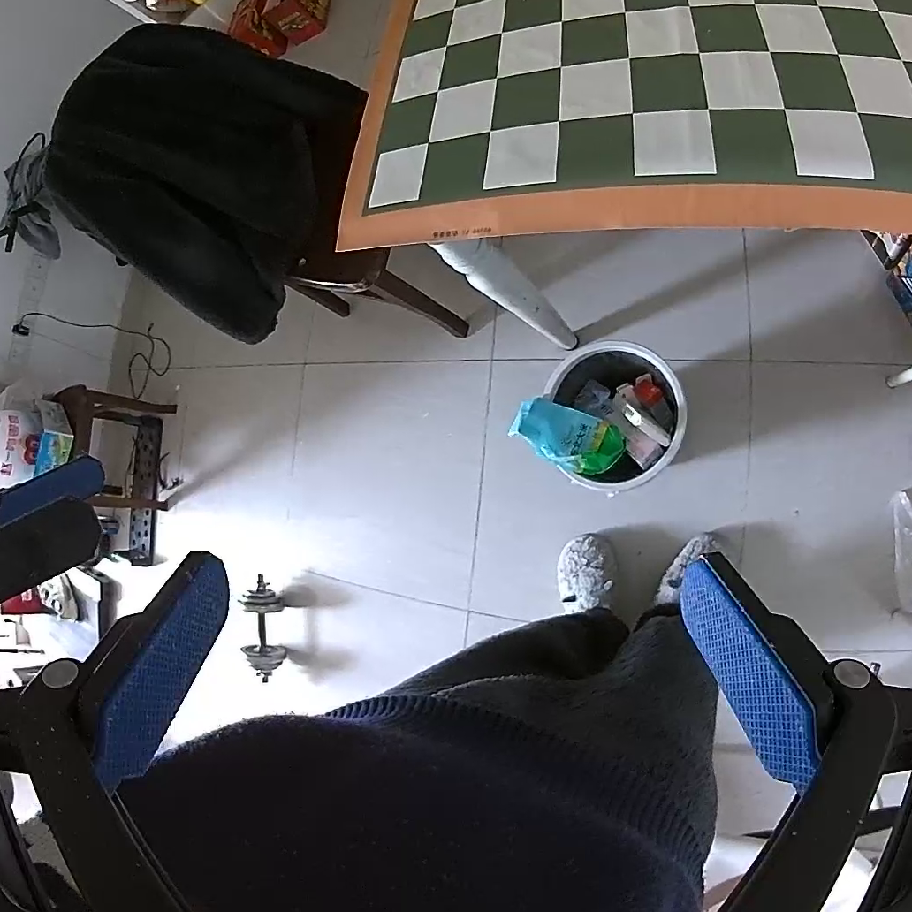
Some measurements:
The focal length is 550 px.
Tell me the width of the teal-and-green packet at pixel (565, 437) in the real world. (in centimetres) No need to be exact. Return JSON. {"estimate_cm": 10}
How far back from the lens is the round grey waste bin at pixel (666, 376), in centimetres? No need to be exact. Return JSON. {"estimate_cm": 82}
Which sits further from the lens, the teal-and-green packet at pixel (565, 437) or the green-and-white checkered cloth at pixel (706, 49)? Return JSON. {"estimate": "teal-and-green packet"}
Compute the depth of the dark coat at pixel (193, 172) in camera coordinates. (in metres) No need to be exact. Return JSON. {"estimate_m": 0.88}
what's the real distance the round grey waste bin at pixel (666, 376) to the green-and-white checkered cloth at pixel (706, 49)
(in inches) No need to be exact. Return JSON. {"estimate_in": 21}
